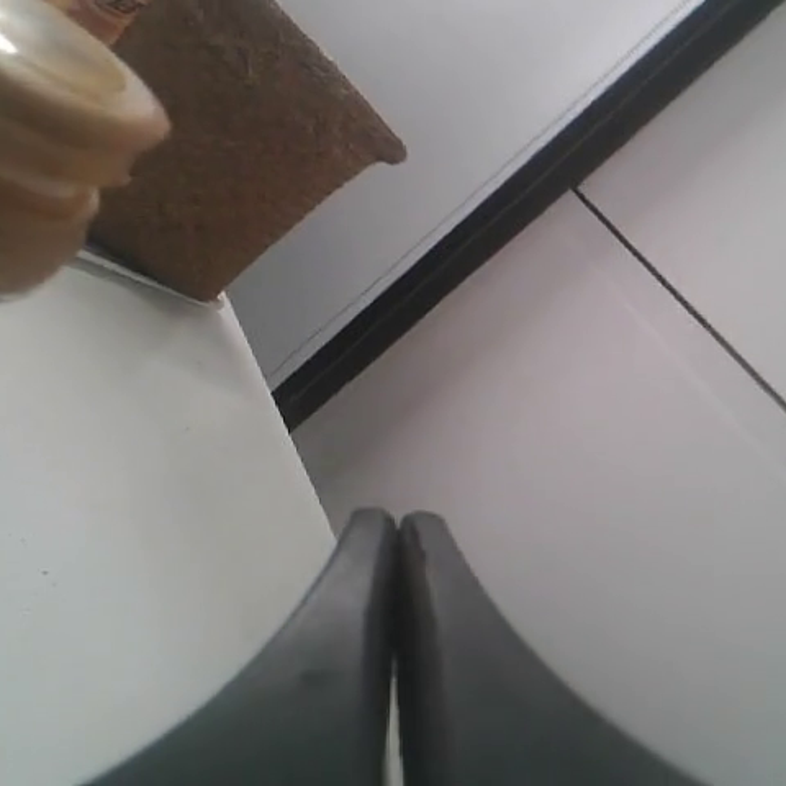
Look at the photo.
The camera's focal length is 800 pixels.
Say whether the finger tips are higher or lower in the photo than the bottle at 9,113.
lower

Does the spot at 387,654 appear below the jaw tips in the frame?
yes

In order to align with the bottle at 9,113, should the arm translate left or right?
left

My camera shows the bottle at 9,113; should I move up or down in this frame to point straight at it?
up

